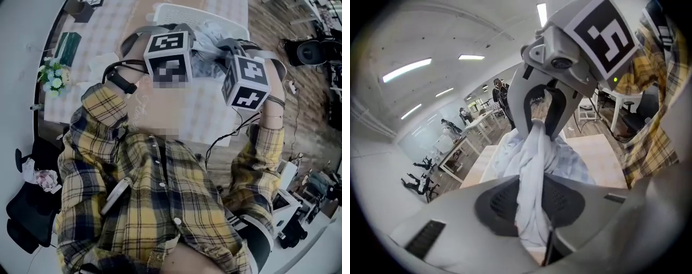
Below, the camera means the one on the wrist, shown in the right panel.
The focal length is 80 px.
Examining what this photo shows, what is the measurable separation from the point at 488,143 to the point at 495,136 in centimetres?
33.3

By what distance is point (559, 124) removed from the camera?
0.338 ft

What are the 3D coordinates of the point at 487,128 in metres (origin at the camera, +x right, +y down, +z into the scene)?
(-1.883, -0.294, 3.618)

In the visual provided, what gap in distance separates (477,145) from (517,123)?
3.010 metres

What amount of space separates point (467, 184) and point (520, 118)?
0.696 meters

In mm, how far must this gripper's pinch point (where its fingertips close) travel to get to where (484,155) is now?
695

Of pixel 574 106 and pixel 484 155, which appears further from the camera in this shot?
pixel 484 155

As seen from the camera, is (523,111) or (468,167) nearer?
(523,111)

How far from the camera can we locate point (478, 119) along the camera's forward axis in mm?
2205

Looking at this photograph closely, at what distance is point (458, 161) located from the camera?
2.189 meters

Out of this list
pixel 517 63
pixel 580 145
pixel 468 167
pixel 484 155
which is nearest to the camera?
pixel 580 145

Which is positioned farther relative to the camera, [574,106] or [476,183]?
[476,183]

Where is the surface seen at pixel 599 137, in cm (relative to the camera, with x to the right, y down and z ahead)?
(45.1, 1.9, 39.6)

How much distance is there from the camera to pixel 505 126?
115.44 inches

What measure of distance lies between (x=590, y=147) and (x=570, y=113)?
432mm

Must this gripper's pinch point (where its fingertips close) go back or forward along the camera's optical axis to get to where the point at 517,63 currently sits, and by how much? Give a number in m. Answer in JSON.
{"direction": "forward", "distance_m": 3.164}

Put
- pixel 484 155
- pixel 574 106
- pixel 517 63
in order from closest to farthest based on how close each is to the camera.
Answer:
pixel 574 106 → pixel 484 155 → pixel 517 63

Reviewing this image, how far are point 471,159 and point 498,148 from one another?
2422 mm

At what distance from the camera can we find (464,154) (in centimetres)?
243.0

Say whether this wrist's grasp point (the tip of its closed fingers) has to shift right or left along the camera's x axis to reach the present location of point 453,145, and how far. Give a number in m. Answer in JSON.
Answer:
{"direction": "left", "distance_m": 1.435}

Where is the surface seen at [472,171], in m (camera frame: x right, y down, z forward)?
(-0.452, 0.316, 0.558)

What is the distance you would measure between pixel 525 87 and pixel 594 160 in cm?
45.5

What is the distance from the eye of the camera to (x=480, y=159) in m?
0.653

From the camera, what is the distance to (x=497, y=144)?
2203mm

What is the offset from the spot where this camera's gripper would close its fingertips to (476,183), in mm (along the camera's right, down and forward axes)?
(-352, 289, 346)

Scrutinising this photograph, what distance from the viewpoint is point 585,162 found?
13.25 inches

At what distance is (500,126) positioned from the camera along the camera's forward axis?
2925mm
